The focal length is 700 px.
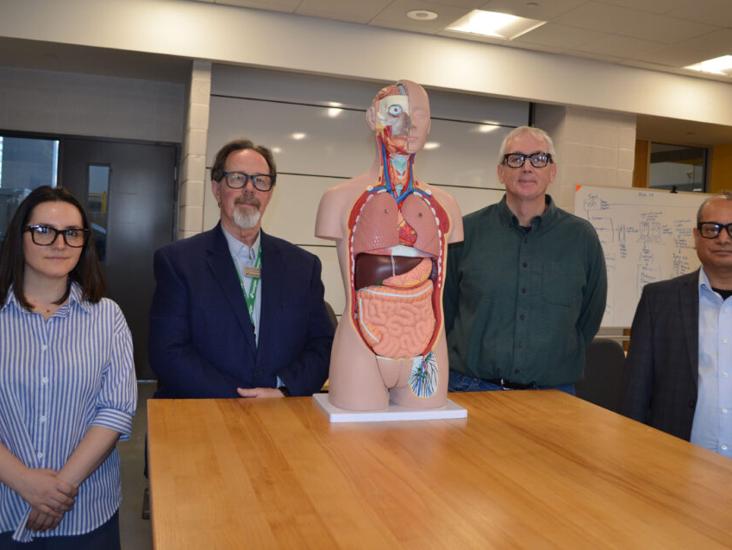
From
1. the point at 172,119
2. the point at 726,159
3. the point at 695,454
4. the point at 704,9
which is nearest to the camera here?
the point at 695,454

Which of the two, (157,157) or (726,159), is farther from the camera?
(726,159)

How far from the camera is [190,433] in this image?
4.83 ft

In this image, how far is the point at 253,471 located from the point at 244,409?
453mm

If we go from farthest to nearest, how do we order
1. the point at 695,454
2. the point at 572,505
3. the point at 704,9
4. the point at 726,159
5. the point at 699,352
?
1. the point at 726,159
2. the point at 704,9
3. the point at 699,352
4. the point at 695,454
5. the point at 572,505

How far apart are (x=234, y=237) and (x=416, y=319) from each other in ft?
2.29

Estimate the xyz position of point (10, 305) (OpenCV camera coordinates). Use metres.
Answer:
(-0.84, 0.07, 1.68)

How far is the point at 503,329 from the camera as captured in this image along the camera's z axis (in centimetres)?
224

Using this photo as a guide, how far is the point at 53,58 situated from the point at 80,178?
1.05 metres

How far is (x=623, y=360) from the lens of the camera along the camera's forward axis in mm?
3514

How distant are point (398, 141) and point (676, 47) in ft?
14.9

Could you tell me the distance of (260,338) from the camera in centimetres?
201

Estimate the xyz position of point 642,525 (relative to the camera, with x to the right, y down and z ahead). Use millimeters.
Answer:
(434, 392, 1087)

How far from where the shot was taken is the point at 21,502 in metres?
1.63

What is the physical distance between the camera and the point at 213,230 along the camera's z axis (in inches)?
85.5

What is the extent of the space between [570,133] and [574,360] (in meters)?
4.05

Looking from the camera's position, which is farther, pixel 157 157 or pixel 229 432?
pixel 157 157

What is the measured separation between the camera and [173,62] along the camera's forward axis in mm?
5121

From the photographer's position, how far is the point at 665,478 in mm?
1306

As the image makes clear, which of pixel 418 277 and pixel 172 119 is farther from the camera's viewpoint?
pixel 172 119

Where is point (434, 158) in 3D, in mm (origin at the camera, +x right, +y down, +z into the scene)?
(577, -985, 5914)

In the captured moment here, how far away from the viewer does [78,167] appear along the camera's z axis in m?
5.88

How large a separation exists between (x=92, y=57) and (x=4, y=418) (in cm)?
411
